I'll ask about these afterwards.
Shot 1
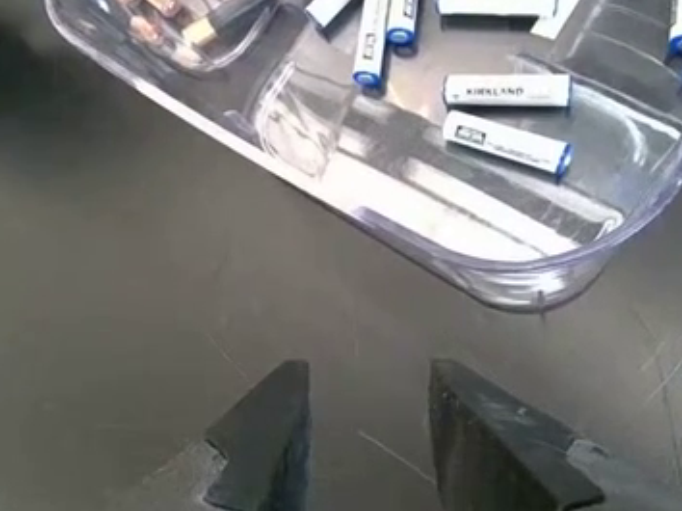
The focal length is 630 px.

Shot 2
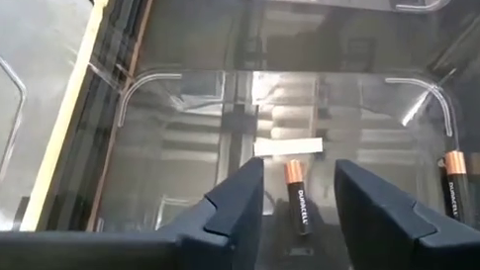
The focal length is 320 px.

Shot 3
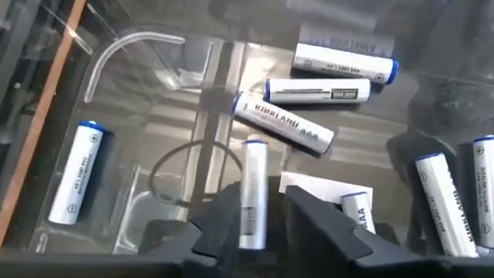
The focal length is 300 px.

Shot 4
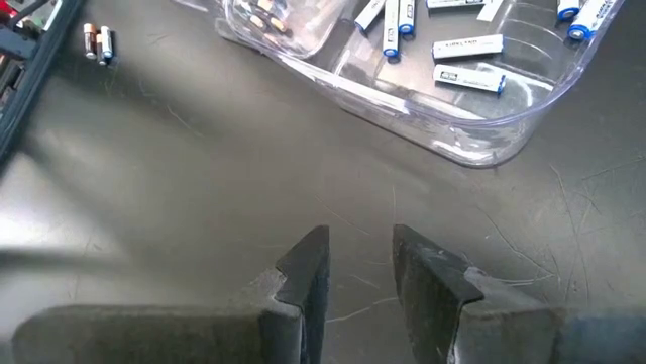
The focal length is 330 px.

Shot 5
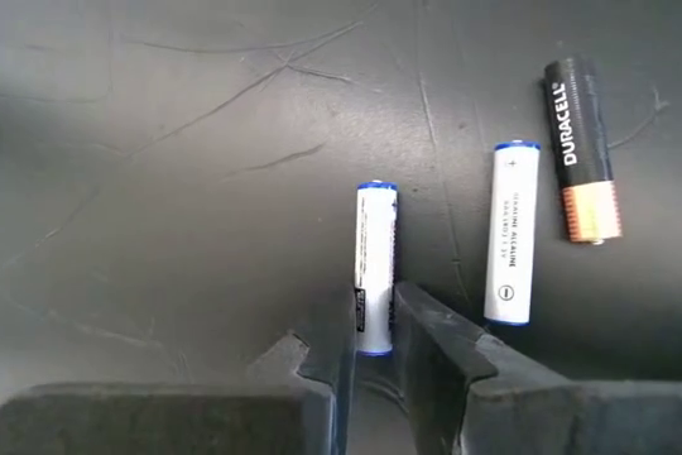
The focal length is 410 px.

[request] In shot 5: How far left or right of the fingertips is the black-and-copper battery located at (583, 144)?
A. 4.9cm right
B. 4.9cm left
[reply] A
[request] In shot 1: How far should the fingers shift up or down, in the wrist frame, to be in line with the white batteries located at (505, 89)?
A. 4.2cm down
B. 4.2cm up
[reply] B
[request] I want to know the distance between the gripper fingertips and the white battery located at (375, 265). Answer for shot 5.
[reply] 1.0cm
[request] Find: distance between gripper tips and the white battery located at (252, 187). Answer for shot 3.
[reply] 1.4cm
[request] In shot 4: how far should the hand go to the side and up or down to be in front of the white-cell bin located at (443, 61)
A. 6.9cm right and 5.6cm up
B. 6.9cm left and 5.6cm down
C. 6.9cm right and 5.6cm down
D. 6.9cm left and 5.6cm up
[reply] A
